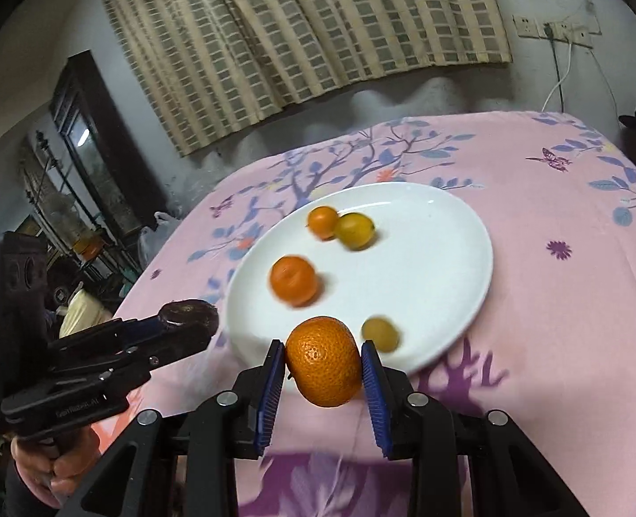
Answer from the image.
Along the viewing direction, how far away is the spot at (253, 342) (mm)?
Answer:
229 mm
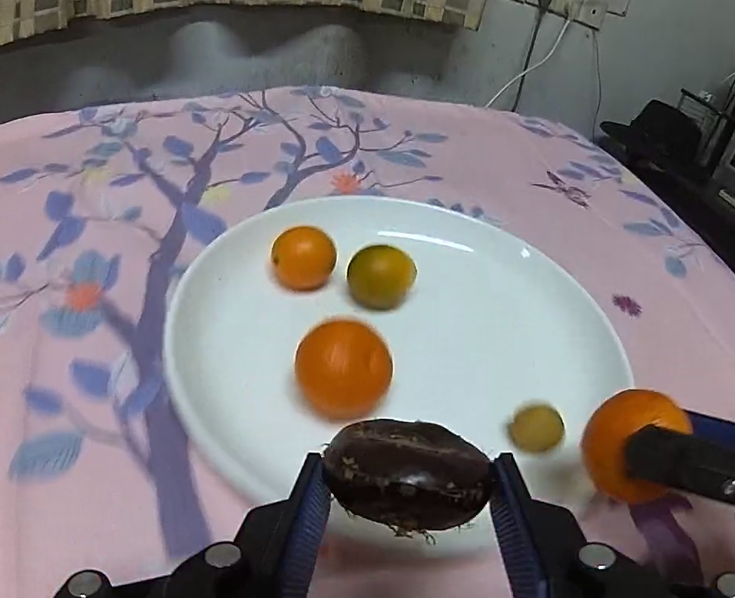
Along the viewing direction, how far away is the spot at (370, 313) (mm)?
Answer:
286 mm
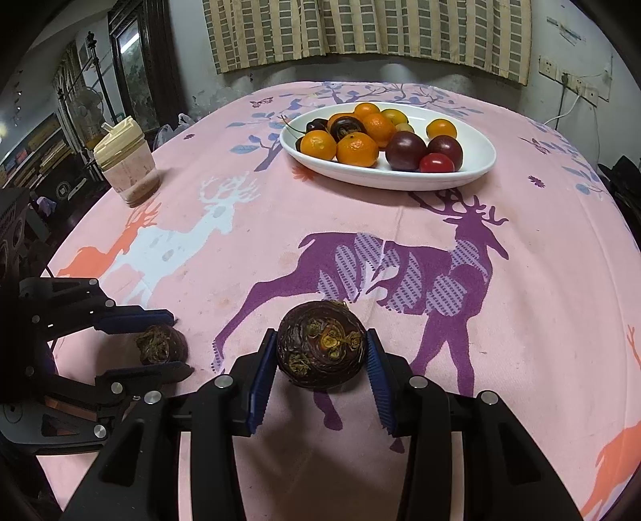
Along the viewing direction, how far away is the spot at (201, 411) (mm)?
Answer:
60 mm
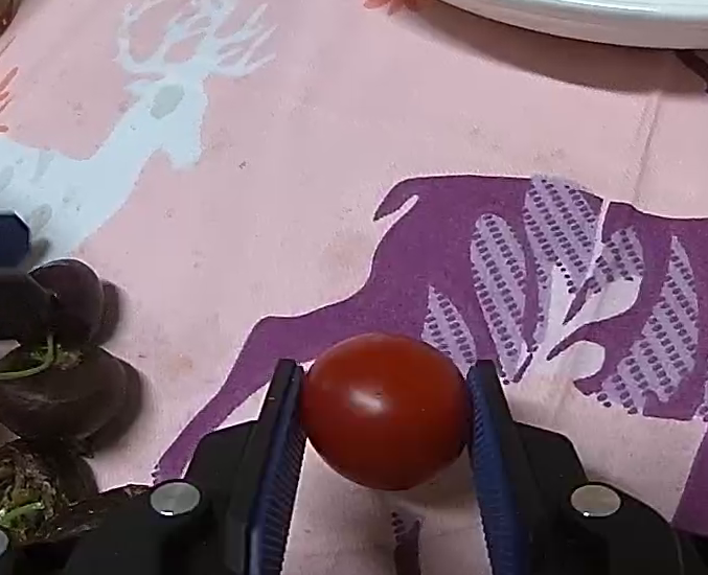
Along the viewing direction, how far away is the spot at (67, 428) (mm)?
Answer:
147 mm
